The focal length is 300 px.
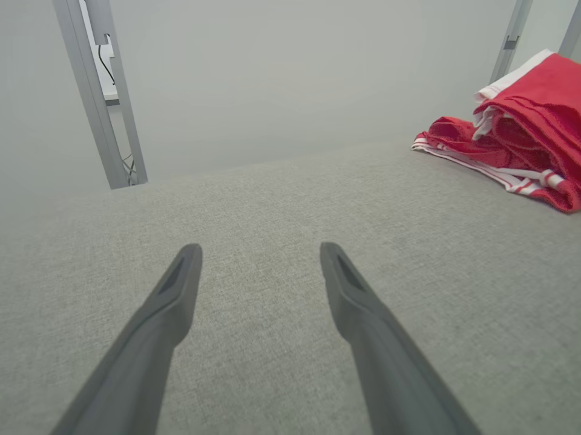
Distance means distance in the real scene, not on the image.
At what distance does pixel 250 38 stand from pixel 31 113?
388 millimetres

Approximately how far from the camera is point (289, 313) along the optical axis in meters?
0.15

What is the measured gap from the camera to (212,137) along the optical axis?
23.68 inches

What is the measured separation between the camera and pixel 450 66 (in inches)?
31.83

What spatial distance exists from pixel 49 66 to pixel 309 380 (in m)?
0.56

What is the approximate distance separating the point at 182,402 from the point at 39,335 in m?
0.08

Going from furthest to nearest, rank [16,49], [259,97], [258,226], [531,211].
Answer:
[259,97], [16,49], [531,211], [258,226]

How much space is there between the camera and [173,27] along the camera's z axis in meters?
0.48

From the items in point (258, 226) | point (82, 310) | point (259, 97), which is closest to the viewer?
point (82, 310)

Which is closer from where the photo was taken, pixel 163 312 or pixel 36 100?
pixel 163 312

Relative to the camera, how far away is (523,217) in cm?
25.3

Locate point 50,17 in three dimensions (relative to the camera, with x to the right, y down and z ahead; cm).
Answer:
(-34.3, -28.9, 39.5)

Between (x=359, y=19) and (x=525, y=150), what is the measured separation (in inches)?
18.89

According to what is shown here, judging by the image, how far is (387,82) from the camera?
0.74 m

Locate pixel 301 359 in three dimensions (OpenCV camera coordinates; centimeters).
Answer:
(0.5, 6.5, 13.2)

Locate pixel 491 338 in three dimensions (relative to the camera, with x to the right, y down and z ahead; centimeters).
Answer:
(10.0, 6.0, 15.0)

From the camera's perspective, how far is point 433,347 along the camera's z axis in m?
0.14

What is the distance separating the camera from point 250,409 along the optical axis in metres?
0.11

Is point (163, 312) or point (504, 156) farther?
point (504, 156)

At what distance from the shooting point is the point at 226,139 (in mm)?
618

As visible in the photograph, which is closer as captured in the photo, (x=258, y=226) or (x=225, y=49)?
(x=258, y=226)

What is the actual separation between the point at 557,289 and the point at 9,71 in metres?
0.66

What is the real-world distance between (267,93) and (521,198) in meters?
0.48
